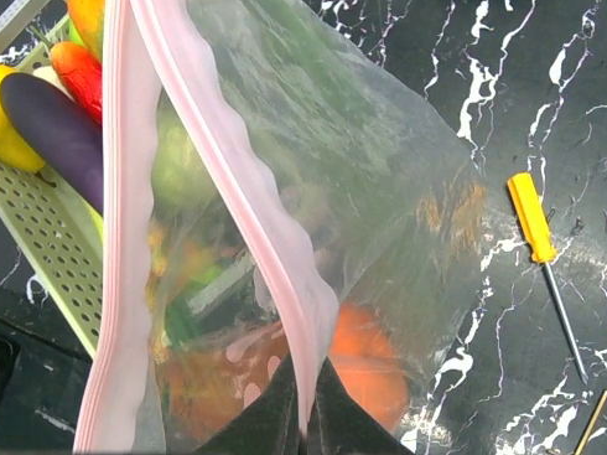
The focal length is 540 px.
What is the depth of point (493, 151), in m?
0.419
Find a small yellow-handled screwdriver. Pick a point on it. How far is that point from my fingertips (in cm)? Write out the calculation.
Where the fingertips would meet: at (283, 355), depth ≈ 14.9 cm
Small yellow-handled screwdriver: at (520, 184), depth ≈ 39.9 cm
Ahead = object depth - fingertip depth = 39.9 - 14.9 = 25.0 cm
Right of the fingertips ≈ 16.4 cm
Down from the fingertips ≈ -9.8 cm
Total distance = √(ahead² + right² + down²) = √(25.0² + 16.4² + (-9.8)²) = 31.5 cm
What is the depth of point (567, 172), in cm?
40.6
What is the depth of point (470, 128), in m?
0.423
